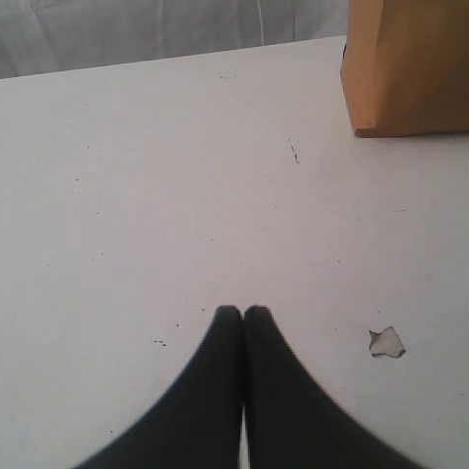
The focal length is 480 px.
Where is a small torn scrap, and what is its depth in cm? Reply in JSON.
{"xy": [386, 342], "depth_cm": 29.6}
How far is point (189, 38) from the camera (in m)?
0.73
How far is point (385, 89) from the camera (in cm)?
41.3
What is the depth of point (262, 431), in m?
0.07
